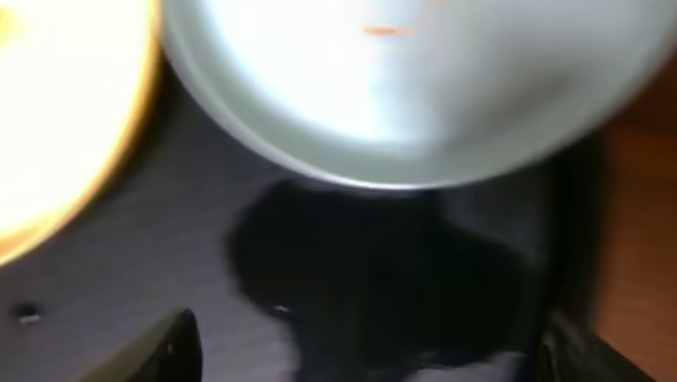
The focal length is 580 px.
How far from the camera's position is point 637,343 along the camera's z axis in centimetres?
19.1

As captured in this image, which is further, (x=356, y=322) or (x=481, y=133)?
(x=356, y=322)

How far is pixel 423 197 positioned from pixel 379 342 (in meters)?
0.053

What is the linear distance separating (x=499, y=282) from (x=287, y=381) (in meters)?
0.083

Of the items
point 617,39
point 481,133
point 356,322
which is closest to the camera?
point 617,39

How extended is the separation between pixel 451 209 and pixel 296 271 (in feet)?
0.197

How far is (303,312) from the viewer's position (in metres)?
0.210

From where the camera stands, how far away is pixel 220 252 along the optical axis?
0.216 meters

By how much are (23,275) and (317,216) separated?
0.392 feet

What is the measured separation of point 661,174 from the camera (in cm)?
19.1

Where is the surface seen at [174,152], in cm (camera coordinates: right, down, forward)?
(-6.3, -1.5, 22.1)

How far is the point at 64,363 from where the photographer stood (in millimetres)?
226

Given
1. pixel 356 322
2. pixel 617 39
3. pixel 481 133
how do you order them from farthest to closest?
pixel 356 322
pixel 481 133
pixel 617 39

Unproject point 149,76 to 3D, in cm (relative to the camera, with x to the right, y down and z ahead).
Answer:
(-6.8, -4.1, 20.7)

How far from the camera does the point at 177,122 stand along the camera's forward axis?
222mm

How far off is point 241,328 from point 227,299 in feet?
0.037

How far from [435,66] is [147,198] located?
11.9 centimetres

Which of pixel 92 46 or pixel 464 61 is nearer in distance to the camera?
pixel 464 61

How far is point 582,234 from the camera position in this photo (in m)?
0.195

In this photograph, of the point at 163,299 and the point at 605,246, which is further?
the point at 163,299

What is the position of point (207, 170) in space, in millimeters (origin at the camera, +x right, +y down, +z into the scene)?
(-49, -8, 219)

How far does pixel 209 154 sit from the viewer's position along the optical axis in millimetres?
219

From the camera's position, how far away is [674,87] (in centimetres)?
19.2
